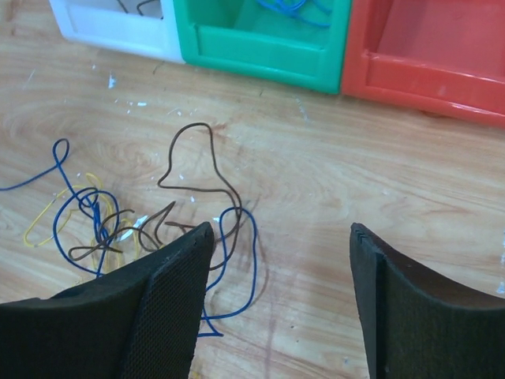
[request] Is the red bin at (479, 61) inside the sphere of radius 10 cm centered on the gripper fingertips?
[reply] No.
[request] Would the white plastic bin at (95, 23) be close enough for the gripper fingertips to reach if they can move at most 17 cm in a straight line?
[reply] No.
